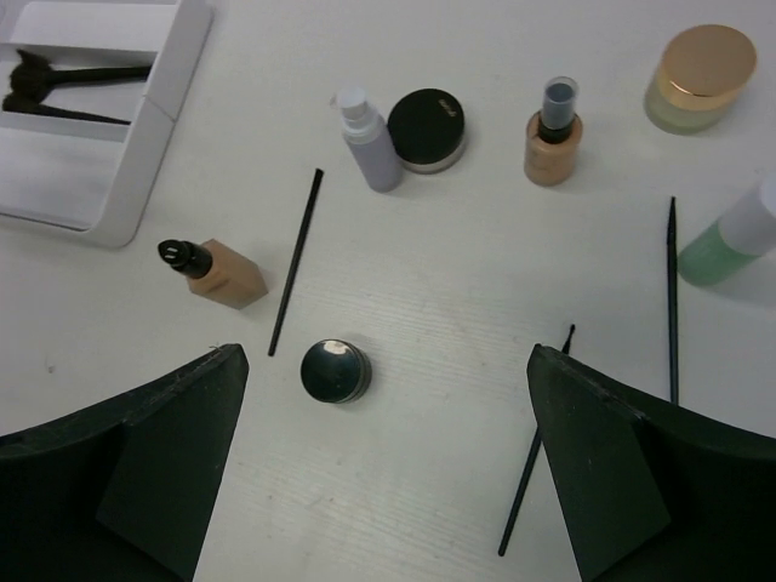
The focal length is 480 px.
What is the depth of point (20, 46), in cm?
50.7
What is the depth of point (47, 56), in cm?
50.4
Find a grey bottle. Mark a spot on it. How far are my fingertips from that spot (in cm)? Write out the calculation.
Where the fingertips would meet: pixel (383, 356), depth ≈ 14.9 cm
Grey bottle: pixel (366, 144), depth ≈ 32.7 cm
Forward = object depth - fingertip depth = 32.7 - 14.9 = 17.8 cm
Right of the fingertips ≈ -1.2 cm
Down from the fingertips ≈ -11.9 cm
Distance = sqrt(forward^2 + right^2 + down^2) = sqrt(17.8^2 + (-1.2)^2 + (-11.9)^2) = 21.4 cm
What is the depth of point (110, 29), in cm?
50.9
